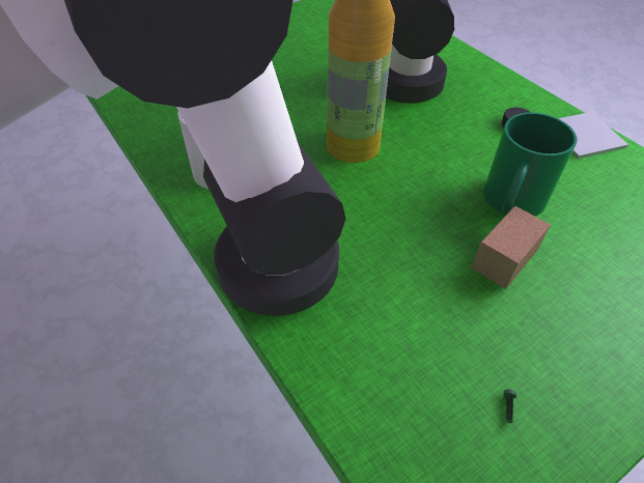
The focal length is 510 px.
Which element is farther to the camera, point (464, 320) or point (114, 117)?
point (114, 117)

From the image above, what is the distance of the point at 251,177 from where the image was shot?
41.6 cm

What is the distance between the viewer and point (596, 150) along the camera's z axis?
70.8cm

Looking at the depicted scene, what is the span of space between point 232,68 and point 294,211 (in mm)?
186

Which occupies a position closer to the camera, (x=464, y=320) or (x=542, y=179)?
(x=464, y=320)

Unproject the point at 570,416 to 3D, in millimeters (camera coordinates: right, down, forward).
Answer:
(228, 160, 468)

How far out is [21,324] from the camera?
1.304m

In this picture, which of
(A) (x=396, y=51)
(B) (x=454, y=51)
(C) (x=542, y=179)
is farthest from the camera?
(B) (x=454, y=51)

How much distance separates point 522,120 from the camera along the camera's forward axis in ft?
2.006

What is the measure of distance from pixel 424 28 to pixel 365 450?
0.555 meters

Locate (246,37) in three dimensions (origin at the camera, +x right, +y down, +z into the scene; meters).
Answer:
(-0.038, -0.103, 0.257)

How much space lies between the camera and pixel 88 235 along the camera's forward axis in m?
1.504

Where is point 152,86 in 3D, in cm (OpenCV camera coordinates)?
(-8.4, -7.7, 25.3)

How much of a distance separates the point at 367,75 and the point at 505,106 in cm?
29.8

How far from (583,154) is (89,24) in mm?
667

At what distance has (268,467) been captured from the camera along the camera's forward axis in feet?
3.542

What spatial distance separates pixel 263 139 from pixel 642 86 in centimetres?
218.5

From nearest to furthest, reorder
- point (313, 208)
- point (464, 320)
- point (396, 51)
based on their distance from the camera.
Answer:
point (313, 208) → point (464, 320) → point (396, 51)

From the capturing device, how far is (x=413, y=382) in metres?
0.488

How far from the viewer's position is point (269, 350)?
51.0 cm

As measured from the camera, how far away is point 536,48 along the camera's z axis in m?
2.234

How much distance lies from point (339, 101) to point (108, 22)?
17.00 inches
